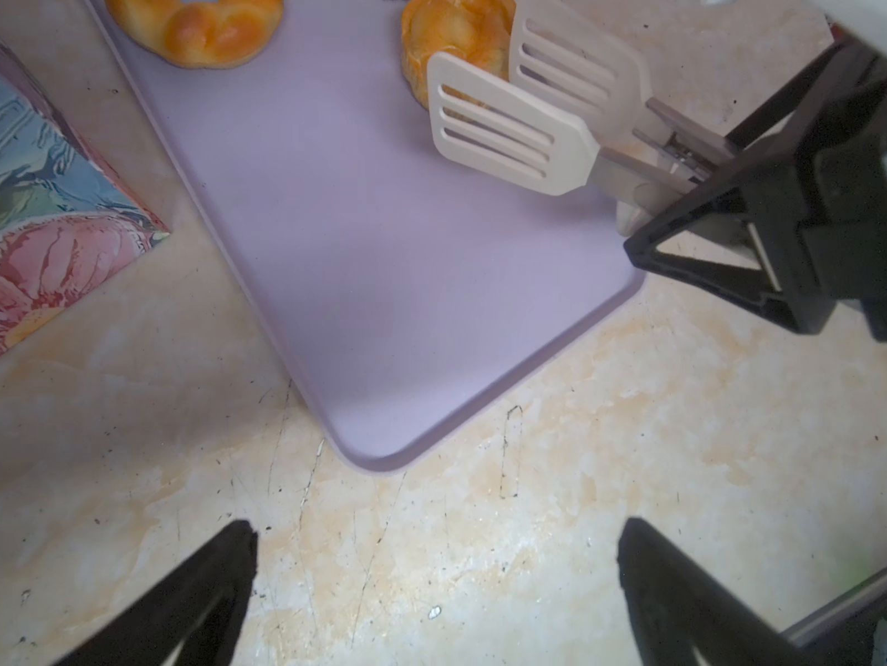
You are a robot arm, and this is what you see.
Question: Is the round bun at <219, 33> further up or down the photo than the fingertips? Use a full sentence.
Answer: In the photo, the round bun at <219, 33> appears further up.

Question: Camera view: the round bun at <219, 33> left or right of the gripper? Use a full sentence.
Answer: The lateral correction needed for the round bun at <219, 33> is to the left.

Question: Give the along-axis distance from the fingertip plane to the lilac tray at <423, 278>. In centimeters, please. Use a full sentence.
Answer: The axial distance from the jaws to the lilac tray at <423, 278> is 18.3 cm.

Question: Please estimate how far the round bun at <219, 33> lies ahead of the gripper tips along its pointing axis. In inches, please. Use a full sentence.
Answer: Depth-wise, along the approach, the round bun at <219, 33> lies in front of the fingers by 8.7 in.

